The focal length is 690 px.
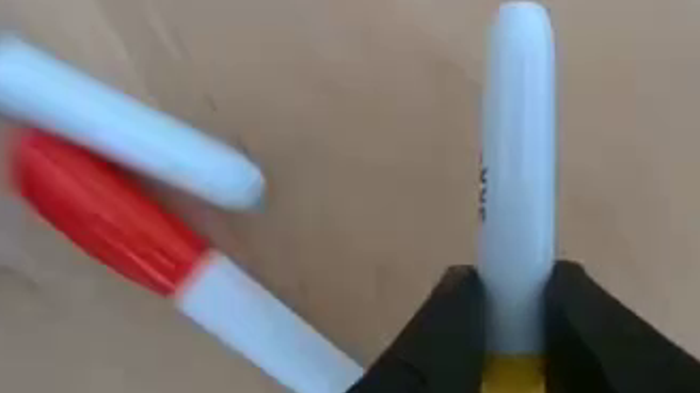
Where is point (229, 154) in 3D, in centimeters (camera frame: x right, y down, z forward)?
(-2.1, -0.8, 12.8)

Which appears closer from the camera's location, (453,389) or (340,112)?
(453,389)

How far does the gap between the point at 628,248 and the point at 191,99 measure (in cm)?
9.0

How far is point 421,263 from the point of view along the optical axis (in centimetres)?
13.5

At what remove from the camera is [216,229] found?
0.444ft

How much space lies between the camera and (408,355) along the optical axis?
0.075 metres

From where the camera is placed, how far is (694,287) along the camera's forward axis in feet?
0.446

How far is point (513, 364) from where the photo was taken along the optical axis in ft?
0.320

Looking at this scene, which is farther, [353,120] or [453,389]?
[353,120]

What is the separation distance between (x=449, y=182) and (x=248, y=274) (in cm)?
4.2

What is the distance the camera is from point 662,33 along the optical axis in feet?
0.428

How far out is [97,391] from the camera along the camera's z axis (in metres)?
0.139

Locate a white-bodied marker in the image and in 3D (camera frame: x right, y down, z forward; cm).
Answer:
(519,137), at (2.4, -0.8, 9.7)

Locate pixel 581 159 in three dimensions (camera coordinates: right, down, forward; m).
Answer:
(0.046, -0.007, 0.133)

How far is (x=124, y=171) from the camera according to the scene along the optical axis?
13.2cm

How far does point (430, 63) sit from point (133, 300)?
0.235ft

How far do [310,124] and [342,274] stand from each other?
2.9 cm
